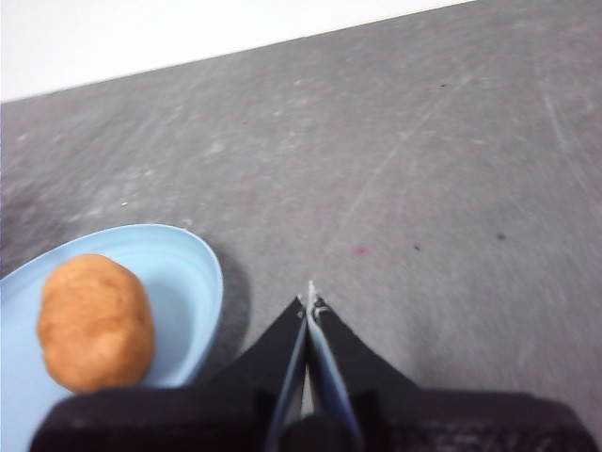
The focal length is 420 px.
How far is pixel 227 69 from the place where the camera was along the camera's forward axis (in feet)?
2.168

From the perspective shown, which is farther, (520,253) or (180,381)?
(520,253)

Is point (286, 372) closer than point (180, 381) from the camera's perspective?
Yes

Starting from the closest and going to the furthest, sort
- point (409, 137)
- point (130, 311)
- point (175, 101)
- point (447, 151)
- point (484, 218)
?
point (130, 311) < point (484, 218) < point (447, 151) < point (409, 137) < point (175, 101)

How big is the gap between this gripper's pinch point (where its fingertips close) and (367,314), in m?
0.125

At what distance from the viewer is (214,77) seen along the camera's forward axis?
0.642 m

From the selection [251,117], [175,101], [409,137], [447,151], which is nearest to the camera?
[447,151]

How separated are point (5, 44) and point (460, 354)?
2.943 feet

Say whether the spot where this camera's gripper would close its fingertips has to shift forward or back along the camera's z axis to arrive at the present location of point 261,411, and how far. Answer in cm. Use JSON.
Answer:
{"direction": "back", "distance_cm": 7.4}

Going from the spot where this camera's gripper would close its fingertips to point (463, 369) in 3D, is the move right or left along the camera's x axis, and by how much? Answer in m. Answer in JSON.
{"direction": "right", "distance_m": 0.077}

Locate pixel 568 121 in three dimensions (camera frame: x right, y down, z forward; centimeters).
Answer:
(21.4, -8.5, 35.1)

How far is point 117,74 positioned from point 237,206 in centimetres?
55.6

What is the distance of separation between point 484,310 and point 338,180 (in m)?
0.168

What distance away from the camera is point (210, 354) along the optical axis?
254mm

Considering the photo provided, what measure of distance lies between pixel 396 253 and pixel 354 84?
11.48 inches

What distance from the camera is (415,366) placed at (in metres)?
0.219

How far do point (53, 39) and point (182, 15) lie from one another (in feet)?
0.787

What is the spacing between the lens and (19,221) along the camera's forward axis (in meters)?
0.429

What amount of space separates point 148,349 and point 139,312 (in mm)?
21

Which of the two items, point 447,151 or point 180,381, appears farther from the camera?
point 447,151

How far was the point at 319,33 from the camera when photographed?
69.8cm

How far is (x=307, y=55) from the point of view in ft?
2.061

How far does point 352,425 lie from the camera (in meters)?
0.072

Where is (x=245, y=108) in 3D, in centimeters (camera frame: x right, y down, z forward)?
(-7.7, -14.3, 52.3)

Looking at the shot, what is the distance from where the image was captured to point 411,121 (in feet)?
1.343

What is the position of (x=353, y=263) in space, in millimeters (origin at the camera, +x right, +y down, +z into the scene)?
(30, 26, 284)

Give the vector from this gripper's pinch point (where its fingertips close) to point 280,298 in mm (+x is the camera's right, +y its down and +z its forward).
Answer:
(-18, 22, 141)
